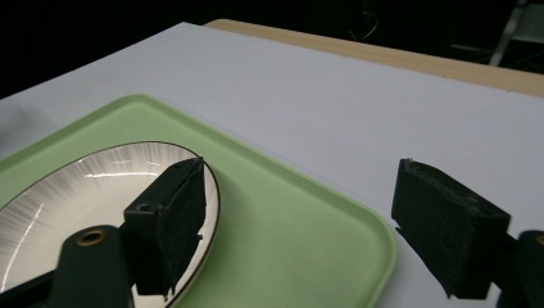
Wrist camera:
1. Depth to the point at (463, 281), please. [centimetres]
6.9 cm
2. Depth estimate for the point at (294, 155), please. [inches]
10.6 in
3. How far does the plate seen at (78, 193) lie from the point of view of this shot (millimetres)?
247 mm
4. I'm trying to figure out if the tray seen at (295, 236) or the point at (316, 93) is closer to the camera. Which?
the tray seen at (295, 236)
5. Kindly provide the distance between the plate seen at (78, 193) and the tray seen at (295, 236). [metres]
0.196 m
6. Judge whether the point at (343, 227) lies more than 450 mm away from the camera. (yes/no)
no
